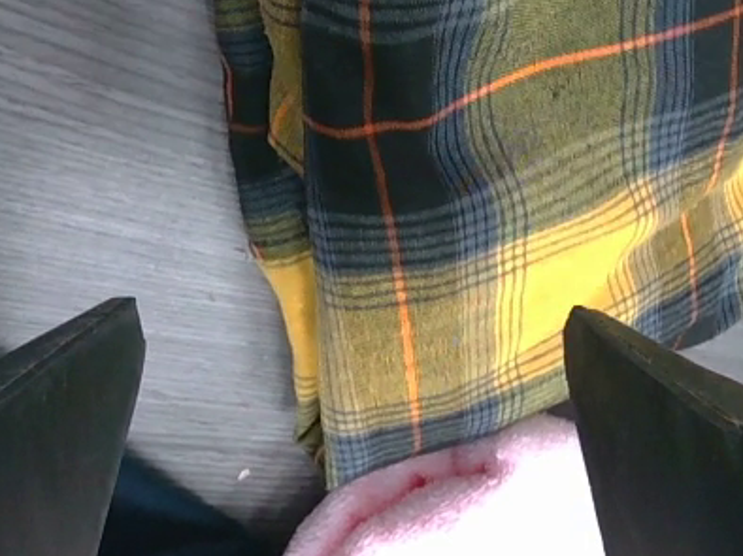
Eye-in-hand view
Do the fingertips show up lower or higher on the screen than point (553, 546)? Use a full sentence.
The fingertips are higher in the image.
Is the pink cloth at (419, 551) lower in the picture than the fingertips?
Yes.
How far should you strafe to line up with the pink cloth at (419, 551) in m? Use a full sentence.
The side-to-side move that centers the gripper on the pink cloth at (419, 551) is 0.021 m right.
